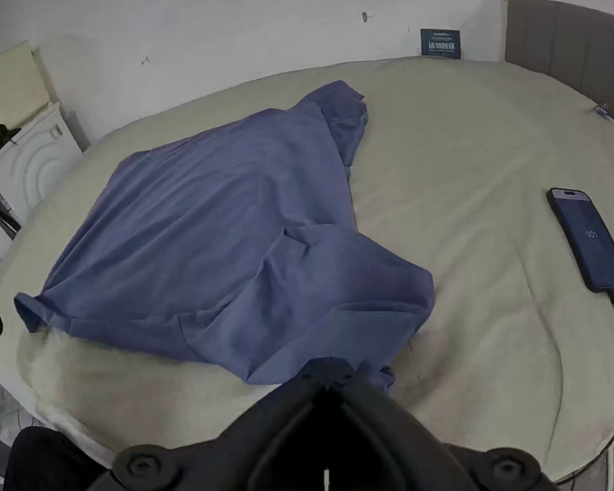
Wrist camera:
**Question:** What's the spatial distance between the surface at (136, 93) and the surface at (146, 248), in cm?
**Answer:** They're about 122.6 cm apart.

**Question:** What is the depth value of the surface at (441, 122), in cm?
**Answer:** Close to 37.5 cm.

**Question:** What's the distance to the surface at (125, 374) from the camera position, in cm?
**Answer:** 21.3 cm.

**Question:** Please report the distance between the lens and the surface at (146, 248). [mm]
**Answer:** Close to 287 mm.

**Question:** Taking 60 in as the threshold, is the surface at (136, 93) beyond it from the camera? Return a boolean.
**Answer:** False

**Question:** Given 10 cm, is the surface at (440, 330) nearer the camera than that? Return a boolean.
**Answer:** False

